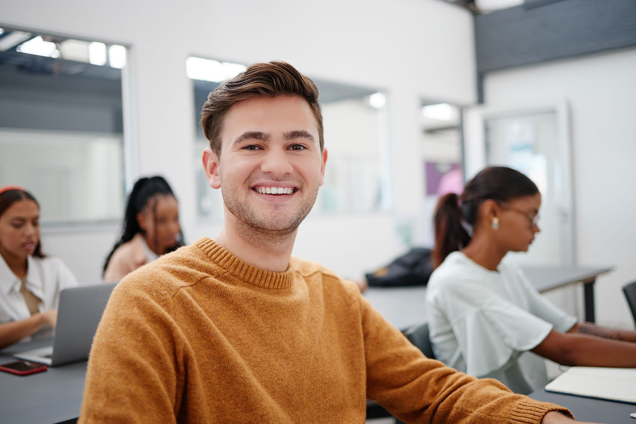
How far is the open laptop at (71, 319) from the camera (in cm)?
156.7
